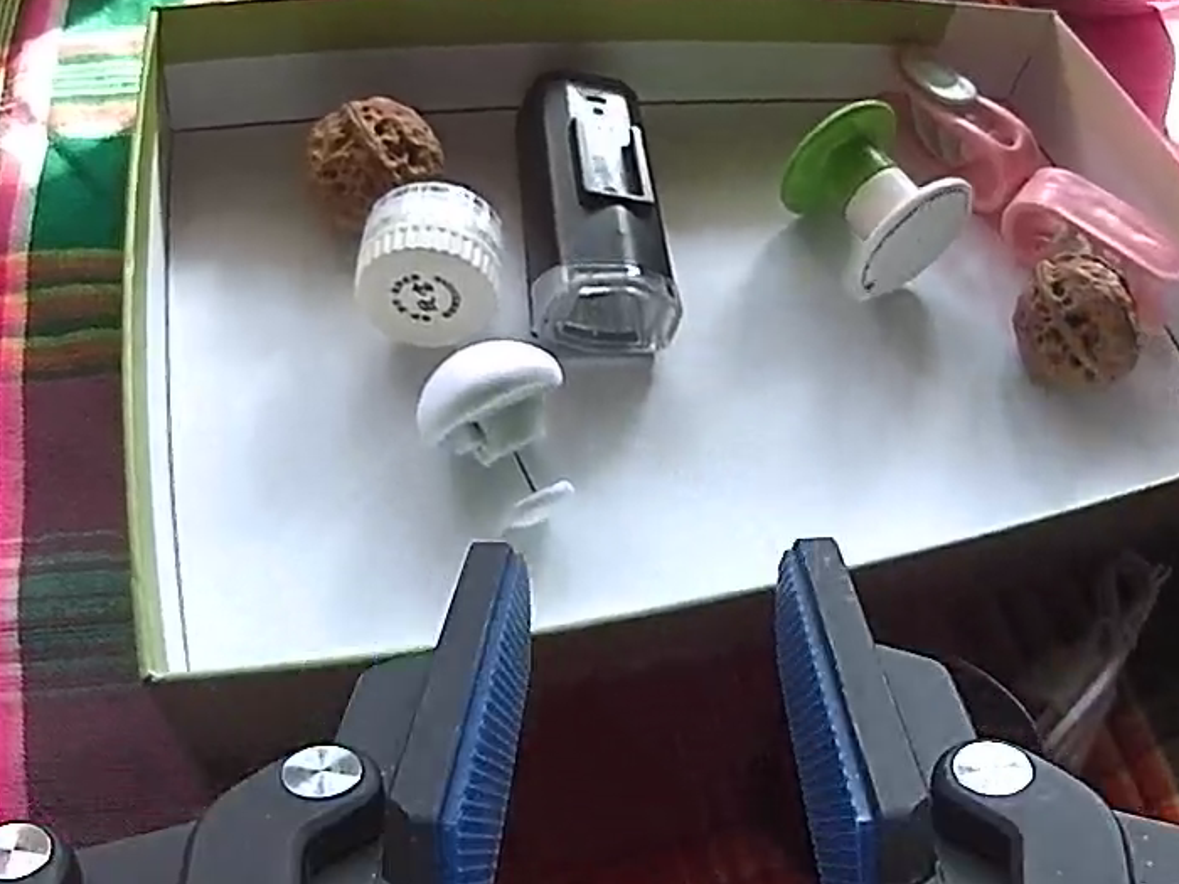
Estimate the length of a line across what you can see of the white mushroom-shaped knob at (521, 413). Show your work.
Real size ≈ 2.1 cm
Edge pixels: (473, 460), (563, 374)
Size in pixels = √((563 - 473)² + (460 - 374)²) = 124 px
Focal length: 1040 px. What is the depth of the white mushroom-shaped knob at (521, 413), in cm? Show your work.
Depth = focal length · real size / size in pixels = 1040 · 2.1 / 124 = 17.6 cm
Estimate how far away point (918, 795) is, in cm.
7.4
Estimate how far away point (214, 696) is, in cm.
11.9
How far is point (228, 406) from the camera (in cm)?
17.8
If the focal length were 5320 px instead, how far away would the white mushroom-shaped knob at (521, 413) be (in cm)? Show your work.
Depth = focal length · real size / size in pixels = 5320 · 2.1 / 124 = 90.1 cm
